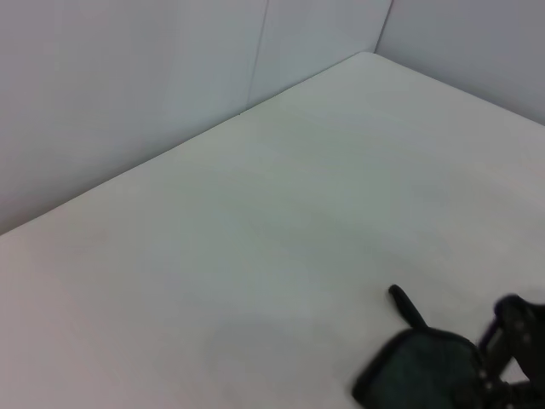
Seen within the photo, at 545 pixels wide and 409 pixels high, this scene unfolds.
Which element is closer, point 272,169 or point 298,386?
point 298,386

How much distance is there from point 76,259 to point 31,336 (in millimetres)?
76

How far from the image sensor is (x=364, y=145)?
653 millimetres

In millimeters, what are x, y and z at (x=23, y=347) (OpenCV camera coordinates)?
(-162, 93, 348)

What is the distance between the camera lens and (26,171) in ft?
1.395

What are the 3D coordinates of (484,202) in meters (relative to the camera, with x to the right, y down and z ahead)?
(0.253, -0.005, 0.607)

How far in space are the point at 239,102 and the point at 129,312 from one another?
33.7cm

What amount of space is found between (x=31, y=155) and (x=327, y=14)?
451 mm

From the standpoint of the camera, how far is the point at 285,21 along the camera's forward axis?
624mm

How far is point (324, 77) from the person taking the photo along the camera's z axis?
0.790 meters

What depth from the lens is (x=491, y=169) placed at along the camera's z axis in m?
0.672

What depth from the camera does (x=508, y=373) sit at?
41.2 cm

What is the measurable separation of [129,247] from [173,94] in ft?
0.569

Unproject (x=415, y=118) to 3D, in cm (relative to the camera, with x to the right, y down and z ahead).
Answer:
(21.2, -12.6, 74.5)

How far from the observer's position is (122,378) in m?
0.345

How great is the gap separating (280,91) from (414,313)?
1.288 ft

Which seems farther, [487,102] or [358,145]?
[487,102]

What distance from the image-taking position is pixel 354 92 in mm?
773

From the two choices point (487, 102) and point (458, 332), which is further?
point (487, 102)

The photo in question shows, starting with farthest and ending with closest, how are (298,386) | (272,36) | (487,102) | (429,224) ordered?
(487,102)
(272,36)
(429,224)
(298,386)

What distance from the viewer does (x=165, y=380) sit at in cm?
35.0

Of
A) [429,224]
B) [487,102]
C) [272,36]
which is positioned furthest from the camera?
[487,102]

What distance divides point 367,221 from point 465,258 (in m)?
0.101
